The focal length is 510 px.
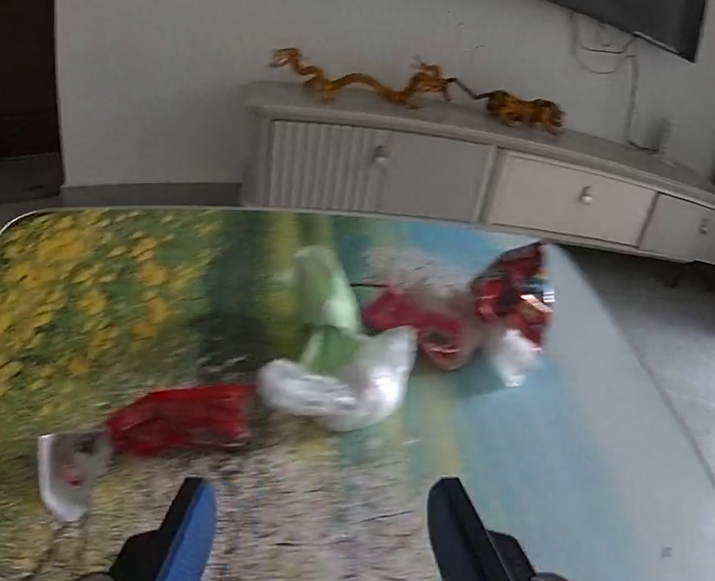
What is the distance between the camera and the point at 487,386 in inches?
12.73

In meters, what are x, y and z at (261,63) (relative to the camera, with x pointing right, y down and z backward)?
(-0.256, -0.644, -1.307)

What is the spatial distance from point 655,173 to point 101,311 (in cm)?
162.4

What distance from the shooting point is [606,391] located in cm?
33.8

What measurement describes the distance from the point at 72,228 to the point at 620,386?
19.59 inches

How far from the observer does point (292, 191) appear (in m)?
1.250

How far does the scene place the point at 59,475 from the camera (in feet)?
0.677

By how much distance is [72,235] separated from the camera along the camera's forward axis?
1.365 feet

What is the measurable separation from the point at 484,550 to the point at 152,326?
0.965ft

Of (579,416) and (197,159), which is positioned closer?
(579,416)

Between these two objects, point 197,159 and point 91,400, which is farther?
point 197,159

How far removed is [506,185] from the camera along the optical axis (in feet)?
4.396

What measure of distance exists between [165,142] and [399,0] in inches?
31.25

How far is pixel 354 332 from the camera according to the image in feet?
0.995

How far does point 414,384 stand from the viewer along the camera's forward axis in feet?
1.031

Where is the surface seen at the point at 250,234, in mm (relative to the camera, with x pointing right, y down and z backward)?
(-95, -52, -448)

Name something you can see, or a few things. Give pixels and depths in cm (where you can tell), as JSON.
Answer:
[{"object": "white wrapper", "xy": [67, 469], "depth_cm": 21.0}, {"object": "green bag", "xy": [326, 304], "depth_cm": 28.8}, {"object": "red wrapper", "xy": [182, 419], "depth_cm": 23.4}, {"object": "clear plastic bag", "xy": [338, 391]}]

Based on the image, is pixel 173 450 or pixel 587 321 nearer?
pixel 173 450
